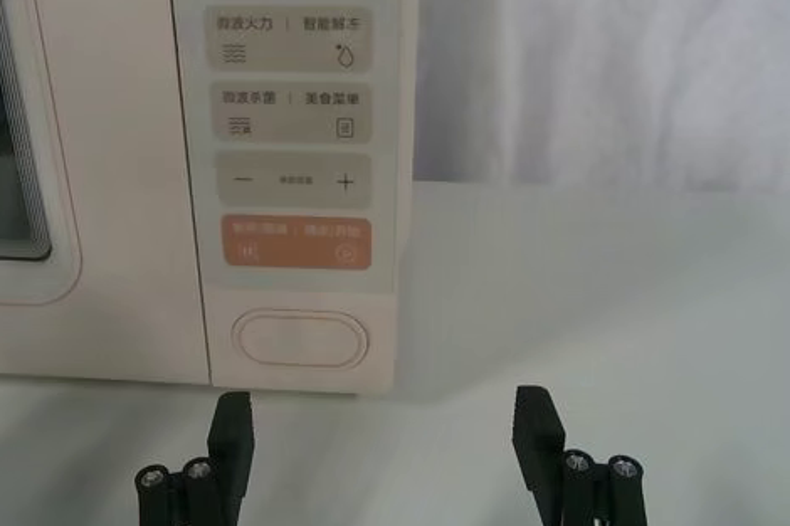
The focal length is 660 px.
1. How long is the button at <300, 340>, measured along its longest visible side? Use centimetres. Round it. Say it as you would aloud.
Six centimetres
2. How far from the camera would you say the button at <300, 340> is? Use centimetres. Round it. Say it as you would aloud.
Twenty-eight centimetres
